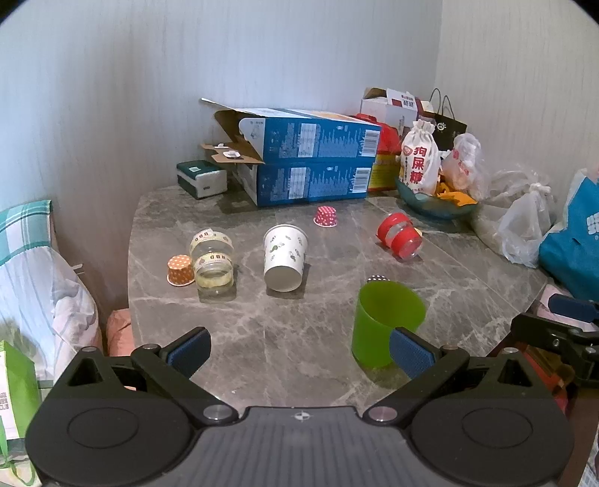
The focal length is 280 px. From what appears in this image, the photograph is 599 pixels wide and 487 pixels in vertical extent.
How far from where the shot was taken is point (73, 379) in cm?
6.2

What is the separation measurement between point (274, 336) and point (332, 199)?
0.45 meters

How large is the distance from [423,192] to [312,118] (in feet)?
1.03

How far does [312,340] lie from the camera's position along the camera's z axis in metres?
0.32

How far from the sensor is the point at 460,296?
412mm

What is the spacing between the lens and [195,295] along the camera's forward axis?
0.36 metres

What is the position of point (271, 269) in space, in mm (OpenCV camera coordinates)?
(-36, 4, 361)

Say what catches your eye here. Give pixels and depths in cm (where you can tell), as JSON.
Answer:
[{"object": "glass jar", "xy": [212, 262]}, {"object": "pillow", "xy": [34, 277]}, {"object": "bowl", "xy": [434, 202], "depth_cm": 58.8}, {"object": "white patterned paper cup", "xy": [283, 259], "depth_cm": 36.3}, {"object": "grey marble table", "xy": [300, 337], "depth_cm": 32.6}, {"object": "red jar", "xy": [399, 241], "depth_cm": 46.3}]

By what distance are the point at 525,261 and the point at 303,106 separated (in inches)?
29.79

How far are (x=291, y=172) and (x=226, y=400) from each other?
1.572ft

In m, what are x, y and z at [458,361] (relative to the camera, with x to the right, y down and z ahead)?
(0.055, 0.033, 0.081)

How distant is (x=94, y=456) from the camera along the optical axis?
35mm

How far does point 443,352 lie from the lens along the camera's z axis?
96 mm

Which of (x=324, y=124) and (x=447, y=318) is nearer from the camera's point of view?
(x=447, y=318)

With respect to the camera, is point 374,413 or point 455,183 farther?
point 455,183

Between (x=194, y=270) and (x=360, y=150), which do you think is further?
(x=360, y=150)

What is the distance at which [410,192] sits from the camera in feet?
2.03

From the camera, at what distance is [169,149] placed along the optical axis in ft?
2.12
